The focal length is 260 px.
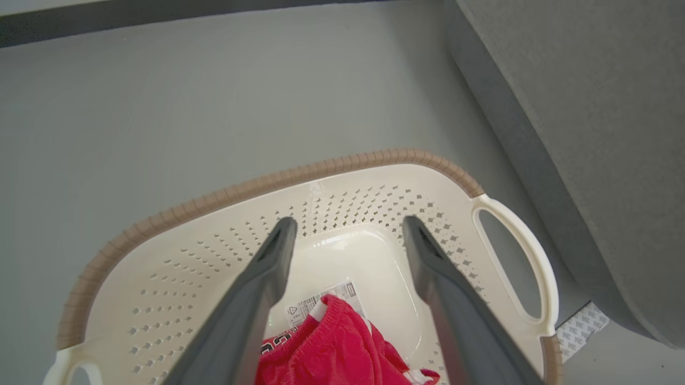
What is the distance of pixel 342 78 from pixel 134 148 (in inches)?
11.18

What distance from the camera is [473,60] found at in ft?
1.08

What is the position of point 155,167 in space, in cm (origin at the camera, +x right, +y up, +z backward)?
(-22.4, 4.3, -30.7)

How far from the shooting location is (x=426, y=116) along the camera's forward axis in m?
0.37

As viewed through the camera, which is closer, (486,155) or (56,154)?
(56,154)

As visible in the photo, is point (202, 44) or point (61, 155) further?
point (202, 44)

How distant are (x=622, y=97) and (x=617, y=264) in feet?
0.54

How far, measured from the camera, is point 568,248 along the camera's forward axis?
12.06 inches

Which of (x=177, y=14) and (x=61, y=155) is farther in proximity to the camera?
(x=177, y=14)

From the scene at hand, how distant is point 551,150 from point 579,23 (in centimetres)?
11.8

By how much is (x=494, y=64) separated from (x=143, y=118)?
0.43 meters

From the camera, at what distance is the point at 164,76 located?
344mm

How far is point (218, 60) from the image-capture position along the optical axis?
360mm

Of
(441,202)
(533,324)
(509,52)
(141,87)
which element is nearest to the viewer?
(533,324)

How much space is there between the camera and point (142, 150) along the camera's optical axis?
1.015ft

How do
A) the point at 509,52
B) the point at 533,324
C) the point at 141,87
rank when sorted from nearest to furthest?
the point at 533,324, the point at 509,52, the point at 141,87

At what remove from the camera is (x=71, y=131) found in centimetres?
29.5

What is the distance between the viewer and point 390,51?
394mm

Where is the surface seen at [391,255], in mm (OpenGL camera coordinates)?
(57, -60, -301)

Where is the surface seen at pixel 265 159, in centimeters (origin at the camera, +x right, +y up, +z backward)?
(-9.6, 5.6, -32.8)

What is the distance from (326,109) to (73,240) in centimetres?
32.8

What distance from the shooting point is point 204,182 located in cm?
31.1

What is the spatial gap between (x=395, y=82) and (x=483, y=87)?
0.12 meters
